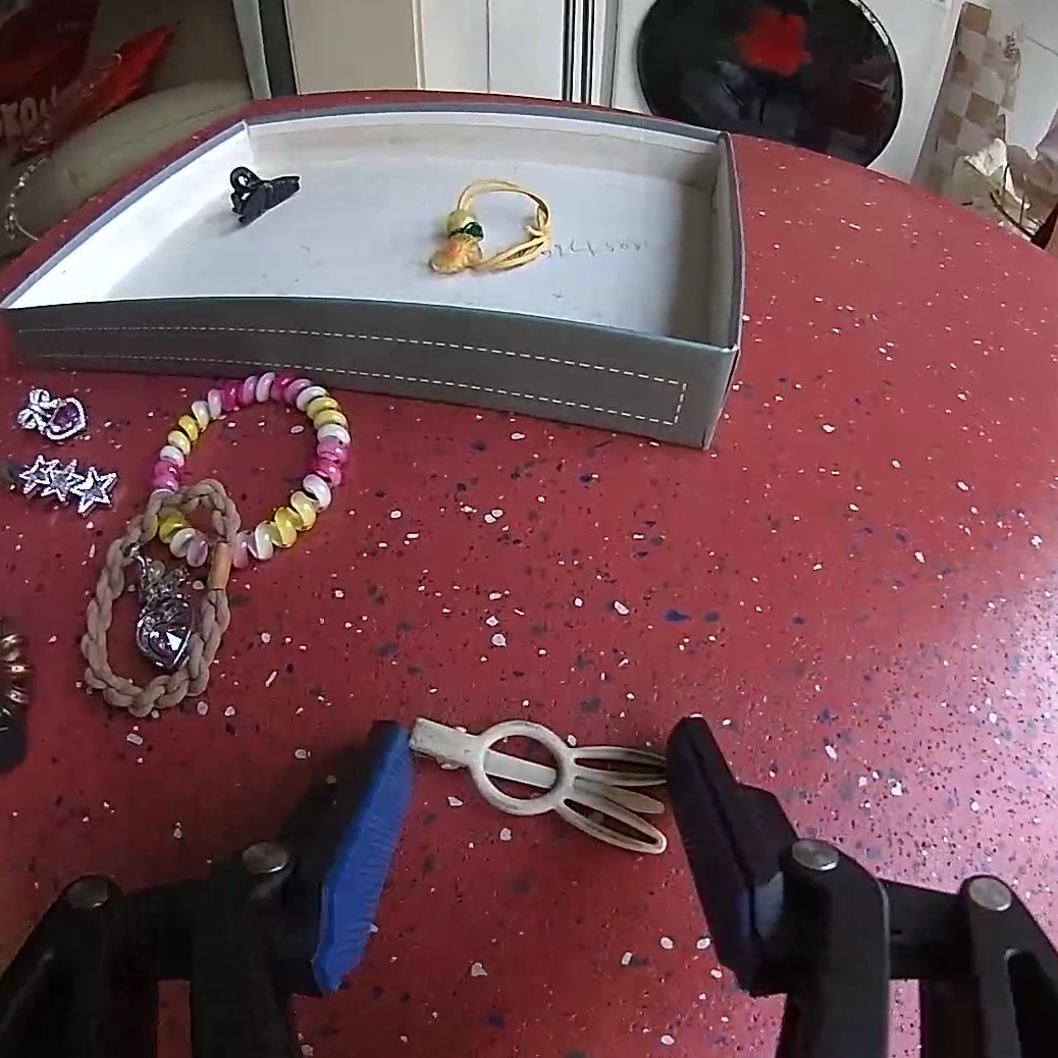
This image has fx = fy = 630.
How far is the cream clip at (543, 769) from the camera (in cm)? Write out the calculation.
True span: about 1.8 cm
Edges: (532, 817), (552, 731)
Span in the image = sqrt((552 - 532)^2 + (817 - 731)^2) = 88 px
Depth = focal length * true span / span in the image = 630 * 1.8 / 88 = 12.9 cm
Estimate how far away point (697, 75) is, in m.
0.842
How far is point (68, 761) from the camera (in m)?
0.121
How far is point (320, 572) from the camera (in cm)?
15.1
